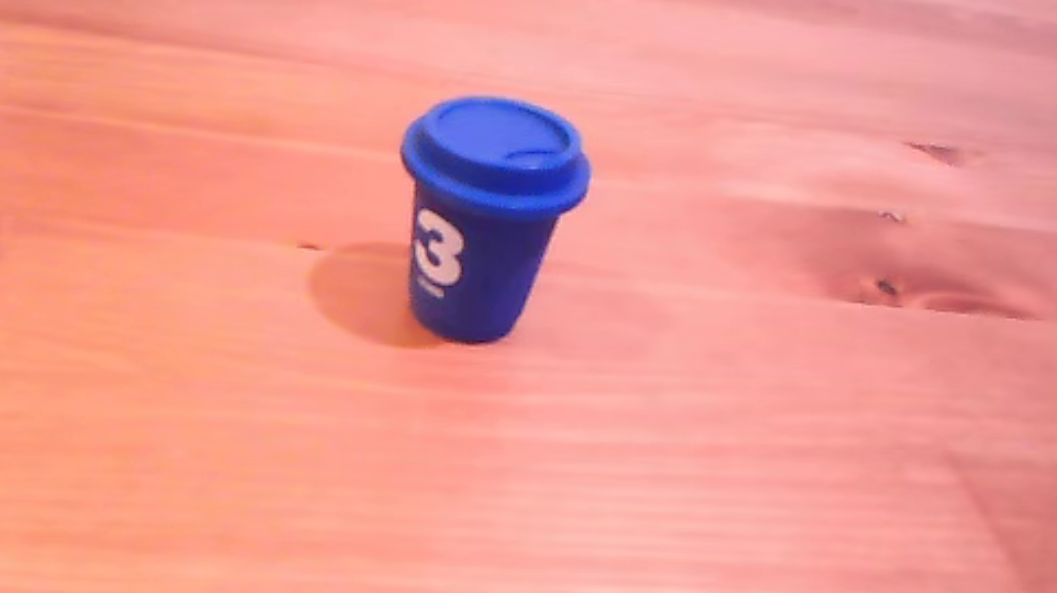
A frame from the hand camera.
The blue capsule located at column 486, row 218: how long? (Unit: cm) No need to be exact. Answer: around 5cm
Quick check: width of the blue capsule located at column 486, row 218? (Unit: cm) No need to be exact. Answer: around 3cm
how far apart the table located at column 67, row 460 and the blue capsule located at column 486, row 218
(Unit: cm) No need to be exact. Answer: around 8cm
